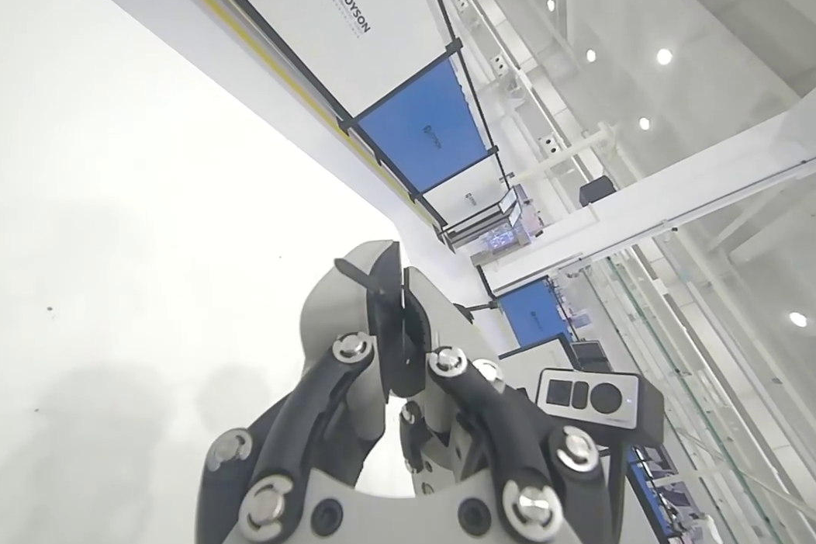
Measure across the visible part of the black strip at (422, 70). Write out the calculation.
Real size ~ 90.3 cm
Endpoints: (355, 124), (460, 41)
Size in the image = sqrt((460 - 355)**2 + (124 - 41)**2) = 134 px
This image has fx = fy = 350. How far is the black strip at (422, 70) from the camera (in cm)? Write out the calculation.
Distance = focal length * real size / size in the image = 350 * 90.3 / 134 = 235.9 cm
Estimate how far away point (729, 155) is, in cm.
329.3
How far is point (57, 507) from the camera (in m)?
0.15
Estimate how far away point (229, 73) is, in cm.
163.3
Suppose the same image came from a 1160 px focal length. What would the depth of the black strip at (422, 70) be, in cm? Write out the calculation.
Distance = focal length * real size / size in the image = 1160 * 90.3 / 134 = 781.7 cm
